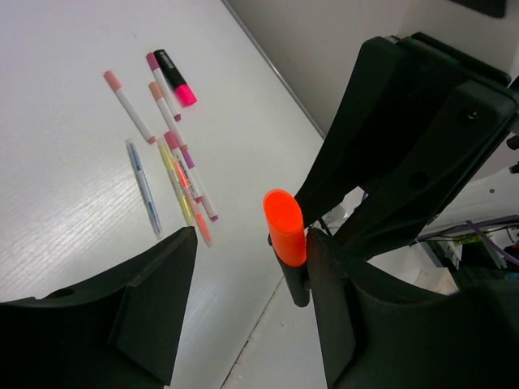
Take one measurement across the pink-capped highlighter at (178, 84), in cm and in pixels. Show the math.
True size ≈ 10.6 cm
Edges: (156, 50), (191, 105)
Size in pixels = √((191 − 156)² + (105 − 50)²) = 65 px
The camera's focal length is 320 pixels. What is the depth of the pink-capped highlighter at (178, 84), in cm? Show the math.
Distance from the camera = focal length × true size / size in pixels = 320 × 10.6 / 65 = 52.2 cm
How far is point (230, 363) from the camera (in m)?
0.46
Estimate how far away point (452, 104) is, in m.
0.13
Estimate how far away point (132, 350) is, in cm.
8.1
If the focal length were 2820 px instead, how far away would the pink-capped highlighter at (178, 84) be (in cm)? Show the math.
Distance from the camera = focal length × true size / size in pixels = 2820 × 10.6 / 65 = 459.9 cm
